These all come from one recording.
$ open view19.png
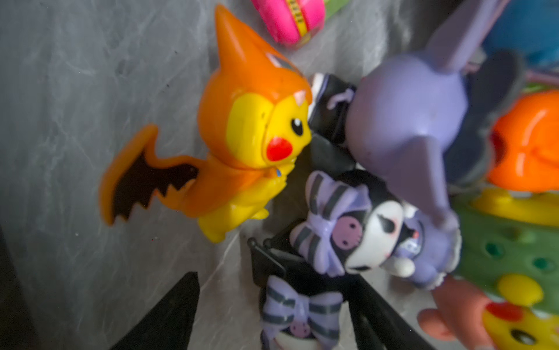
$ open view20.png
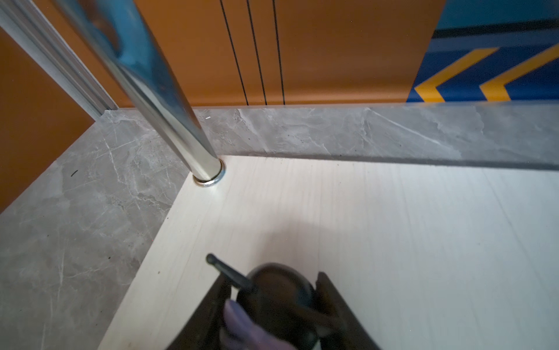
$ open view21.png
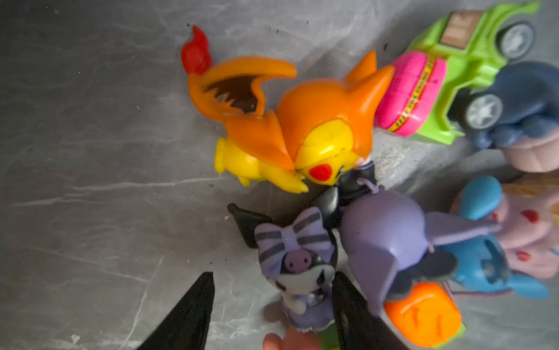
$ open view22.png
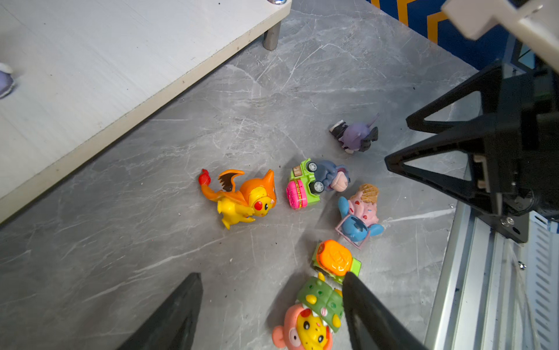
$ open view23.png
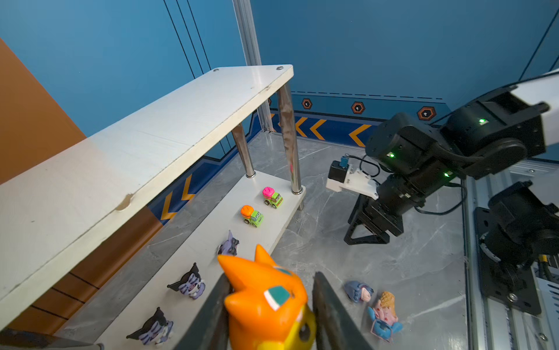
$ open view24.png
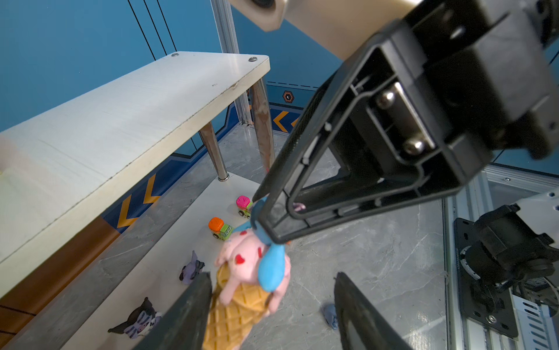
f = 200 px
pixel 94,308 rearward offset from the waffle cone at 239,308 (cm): 32.3
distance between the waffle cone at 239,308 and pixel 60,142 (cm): 22.0
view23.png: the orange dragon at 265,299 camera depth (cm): 7.2
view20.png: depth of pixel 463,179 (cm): 13.9
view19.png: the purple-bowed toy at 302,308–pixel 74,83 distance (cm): 14.4
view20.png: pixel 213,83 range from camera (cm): 36.8
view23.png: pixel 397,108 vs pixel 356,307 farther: pixel 397,108
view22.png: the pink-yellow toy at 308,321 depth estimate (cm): 15.9
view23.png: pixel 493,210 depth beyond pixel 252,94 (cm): 6.8
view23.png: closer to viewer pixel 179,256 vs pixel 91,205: pixel 91,205
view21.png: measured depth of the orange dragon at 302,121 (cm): 6.4
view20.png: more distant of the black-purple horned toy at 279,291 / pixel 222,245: pixel 222,245
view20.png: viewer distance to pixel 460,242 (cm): 11.6
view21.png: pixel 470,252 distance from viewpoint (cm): 7.9
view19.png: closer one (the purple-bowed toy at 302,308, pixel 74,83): purple-bowed toy at 302,308
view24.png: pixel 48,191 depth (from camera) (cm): 13.5
